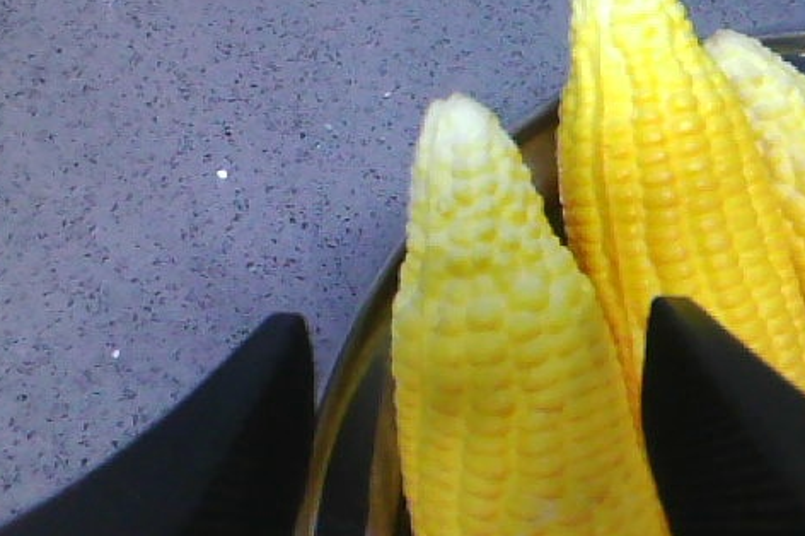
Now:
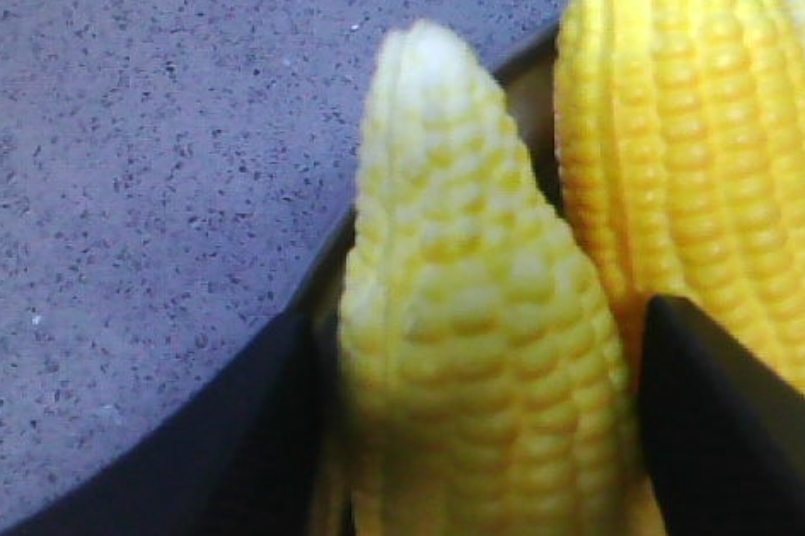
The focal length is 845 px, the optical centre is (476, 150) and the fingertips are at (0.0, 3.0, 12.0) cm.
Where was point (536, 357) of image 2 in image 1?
[532, 351]
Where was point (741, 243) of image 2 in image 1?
[703, 264]
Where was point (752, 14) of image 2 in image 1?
[705, 91]
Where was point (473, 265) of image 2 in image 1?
[485, 279]
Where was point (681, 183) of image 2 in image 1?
[655, 218]
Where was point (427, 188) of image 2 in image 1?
[453, 221]
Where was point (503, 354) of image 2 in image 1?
[506, 347]
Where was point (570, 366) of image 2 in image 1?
[559, 359]
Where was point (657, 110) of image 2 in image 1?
[636, 163]
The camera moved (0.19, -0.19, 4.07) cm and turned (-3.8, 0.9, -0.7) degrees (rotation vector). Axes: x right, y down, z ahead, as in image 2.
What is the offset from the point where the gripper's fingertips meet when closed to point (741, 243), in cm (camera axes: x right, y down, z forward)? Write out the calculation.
Match in image 1: (703, 264)
Lens distortion: small
Without the rotation = (703, 264) rotated by (3.8, -0.9, 0.7) degrees = (686, 210)
Shift in x = 686 - 741 = -55 px
Pixels from centre = 686 - 476 = 210 px
Depth = (focal length * move right - pixels from centre * move ahead) / shift = (845 * 0.19 - 210 * 4.07) / (-55) = (160.55 - 854.7) / (-55) = -694.15 / (-55) = 12.6 cm
Right of the camera = (x - centre x) * depth / focal length = (741 - 476) * 12.6 / 845 = 4.0 cm
Down from the camera = (y - centre y) * depth / focal length = (243 - 150) * 12.6 / 845 = 1.4 cm
Offset = (right, down, depth) - fingertips = (4.0, 1.4, 12.6) - (0.0, 3.0, 12.0) = (4.0, -1.6, 0.6) cm
Between the fingers? maybe
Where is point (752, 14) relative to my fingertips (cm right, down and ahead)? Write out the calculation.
Match in image 1: (705, 91)
Lens distortion: small
Without the rotation = (705, 91) rotated by (3.8, -0.9, 0.7) degrees = (693, 37)
Shift in x = 693 - 752 = -59 px
Pixels from centre = 693 - 476 = 217 px
Depth = (focal length * move right - pixels from centre * move ahead) / shift = (845 * 0.19 - 217 * 4.07) / (-59) = (160.55 - 883.19) / (-59) = -722.64 / (-59) = 12.2 cm
Right of the camera = (x - centre x) * depth / focal length = (752 - 476) * 12.2 / 845 = 4.0 cm
Down from the camera = (y - centre y) * depth / focal length = (14 - 150) * 12.2 / 845 = -2.0 cm
Offset = (right, down, depth) - fingertips = (4.0, -2.0, 12.2) - (0.0, 3.0, 12.0) = (4.0, -5.0, 0.2) cm
Between the fingers? no
